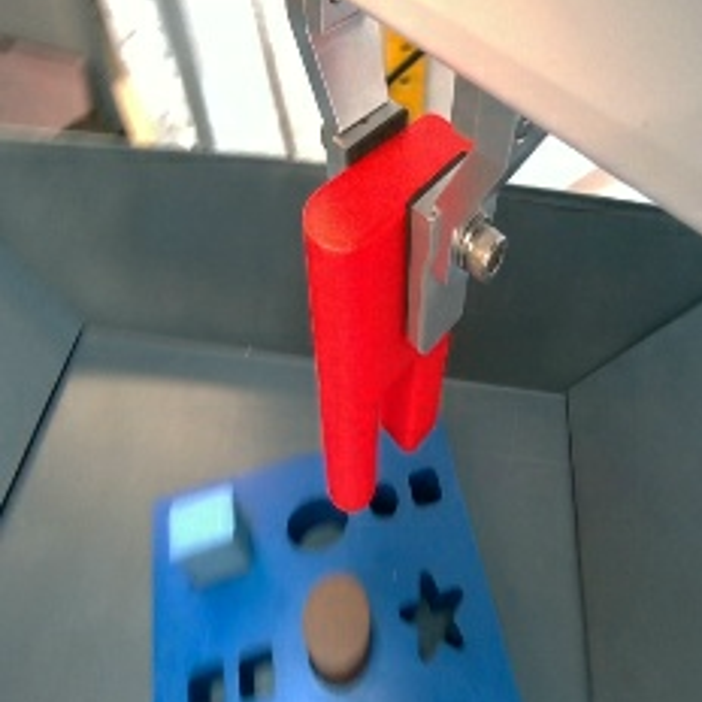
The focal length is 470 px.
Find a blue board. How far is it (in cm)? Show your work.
Pixel: (234, 685)
Edges: (155, 599), (488, 599)
Apparent size = 488 − 155 = 333 px
Actual size ≈ 23.2 cm
Depth = focal length × actual size / apparent size = 470 × 23.2 / 333 = 32.7 cm
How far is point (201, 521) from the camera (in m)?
0.297
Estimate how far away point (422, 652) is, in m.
0.356
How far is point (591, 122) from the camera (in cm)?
6.8
